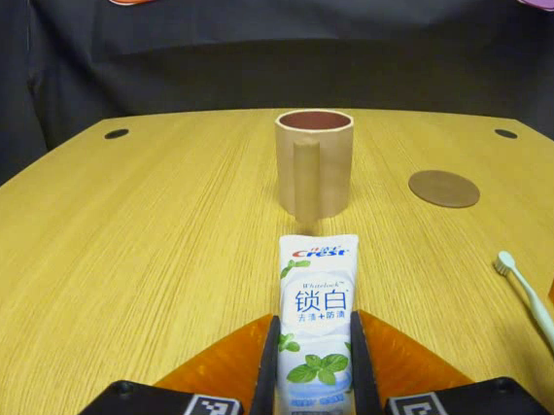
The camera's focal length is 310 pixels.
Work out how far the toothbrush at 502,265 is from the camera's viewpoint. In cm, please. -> 21.3 centimetres
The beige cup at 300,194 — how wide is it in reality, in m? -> 0.064 metres
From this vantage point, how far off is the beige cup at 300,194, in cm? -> 25.3 centimetres
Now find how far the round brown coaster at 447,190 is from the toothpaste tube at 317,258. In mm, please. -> 238 millimetres
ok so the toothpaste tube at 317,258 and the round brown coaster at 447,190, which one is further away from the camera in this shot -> the round brown coaster
